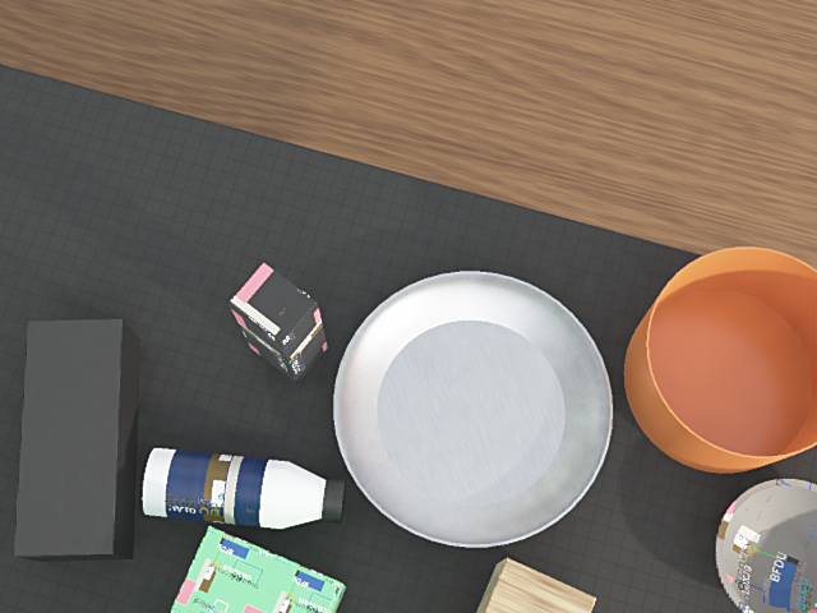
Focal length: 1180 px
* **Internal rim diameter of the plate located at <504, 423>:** 19.0 cm
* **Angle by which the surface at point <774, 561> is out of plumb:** 90 deg
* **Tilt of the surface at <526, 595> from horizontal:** 0 deg
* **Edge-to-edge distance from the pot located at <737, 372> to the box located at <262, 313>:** 21.3 cm
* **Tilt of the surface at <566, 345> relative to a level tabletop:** 34 deg
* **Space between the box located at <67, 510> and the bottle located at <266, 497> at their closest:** 1.2 cm
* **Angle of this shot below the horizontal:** 75 deg
